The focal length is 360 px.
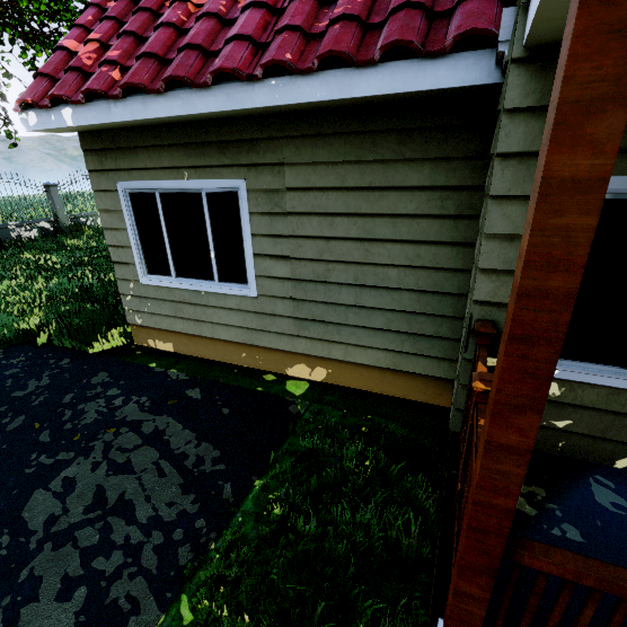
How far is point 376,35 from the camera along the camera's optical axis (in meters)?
2.94

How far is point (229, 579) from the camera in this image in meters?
2.37

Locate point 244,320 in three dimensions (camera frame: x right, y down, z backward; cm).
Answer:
(-93, 11, -488)

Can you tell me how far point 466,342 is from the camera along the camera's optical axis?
289cm

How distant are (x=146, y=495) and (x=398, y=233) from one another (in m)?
3.40

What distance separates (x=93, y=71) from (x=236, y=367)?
397cm

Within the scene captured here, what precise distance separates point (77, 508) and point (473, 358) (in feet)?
11.6

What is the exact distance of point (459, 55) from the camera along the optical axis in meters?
2.63

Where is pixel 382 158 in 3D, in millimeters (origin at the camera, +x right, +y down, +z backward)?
(659, -1459, -3499)

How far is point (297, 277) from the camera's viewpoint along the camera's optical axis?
4317mm

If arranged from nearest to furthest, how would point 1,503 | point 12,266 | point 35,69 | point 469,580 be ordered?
point 469,580 < point 1,503 < point 35,69 < point 12,266

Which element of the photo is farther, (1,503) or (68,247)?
(68,247)

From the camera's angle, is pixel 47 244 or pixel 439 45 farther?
pixel 47 244

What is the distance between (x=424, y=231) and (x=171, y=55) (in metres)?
3.10

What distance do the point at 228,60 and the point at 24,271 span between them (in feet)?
33.6

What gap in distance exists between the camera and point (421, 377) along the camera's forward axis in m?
4.17

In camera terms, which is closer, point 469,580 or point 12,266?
point 469,580

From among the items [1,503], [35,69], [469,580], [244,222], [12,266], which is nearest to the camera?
[469,580]

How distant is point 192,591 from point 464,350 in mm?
2661

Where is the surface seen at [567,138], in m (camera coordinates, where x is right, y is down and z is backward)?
(0.55, -0.37, -0.79)

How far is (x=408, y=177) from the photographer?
11.4 ft

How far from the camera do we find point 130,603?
2.30 m

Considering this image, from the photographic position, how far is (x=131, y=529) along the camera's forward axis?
2.80m
